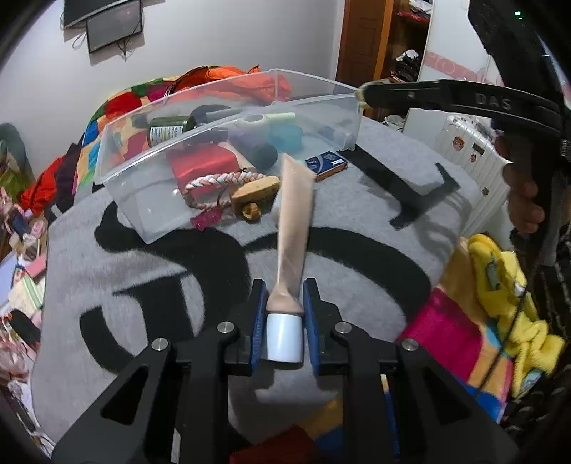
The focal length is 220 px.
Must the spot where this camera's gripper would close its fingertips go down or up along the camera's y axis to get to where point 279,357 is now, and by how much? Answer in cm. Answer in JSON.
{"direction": "down", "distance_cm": 2.6}

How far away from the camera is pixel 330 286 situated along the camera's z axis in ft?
0.431

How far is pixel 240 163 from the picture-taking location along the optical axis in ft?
0.542

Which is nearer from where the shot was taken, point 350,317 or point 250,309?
point 250,309

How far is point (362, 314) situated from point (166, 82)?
984 millimetres

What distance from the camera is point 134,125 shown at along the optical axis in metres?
0.196

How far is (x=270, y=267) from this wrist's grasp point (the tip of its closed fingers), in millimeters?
18

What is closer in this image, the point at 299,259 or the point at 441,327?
the point at 299,259

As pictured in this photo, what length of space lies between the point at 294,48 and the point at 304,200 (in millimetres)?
2236

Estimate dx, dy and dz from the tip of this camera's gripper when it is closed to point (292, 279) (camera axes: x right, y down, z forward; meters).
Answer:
(0.004, -0.006, -0.003)

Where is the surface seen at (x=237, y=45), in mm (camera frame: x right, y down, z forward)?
(-396, -1529, 1298)

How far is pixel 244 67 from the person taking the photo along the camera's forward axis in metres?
1.502

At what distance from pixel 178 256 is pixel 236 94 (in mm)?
240

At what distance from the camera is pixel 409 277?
0.436ft

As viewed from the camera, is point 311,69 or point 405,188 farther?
point 311,69

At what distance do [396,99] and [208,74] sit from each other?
1.746 ft

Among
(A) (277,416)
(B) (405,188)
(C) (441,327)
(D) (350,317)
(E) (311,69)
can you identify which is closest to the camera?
(A) (277,416)

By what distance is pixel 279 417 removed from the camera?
0.271ft

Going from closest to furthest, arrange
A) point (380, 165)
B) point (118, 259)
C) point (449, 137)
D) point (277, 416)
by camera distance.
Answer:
point (277, 416) < point (118, 259) < point (380, 165) < point (449, 137)

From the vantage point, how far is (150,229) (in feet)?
0.483

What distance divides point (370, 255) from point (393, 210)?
0.060 meters

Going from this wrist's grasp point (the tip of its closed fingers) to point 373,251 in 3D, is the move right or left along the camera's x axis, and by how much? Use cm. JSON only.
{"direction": "right", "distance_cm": 6.3}

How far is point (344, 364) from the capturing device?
0.063 m

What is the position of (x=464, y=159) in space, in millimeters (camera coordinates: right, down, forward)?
(654, -262, 570)

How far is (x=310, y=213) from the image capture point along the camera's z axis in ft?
0.563

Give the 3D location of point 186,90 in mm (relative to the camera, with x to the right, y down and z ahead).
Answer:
(-124, -176, 213)

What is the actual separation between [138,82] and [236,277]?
5.871 ft
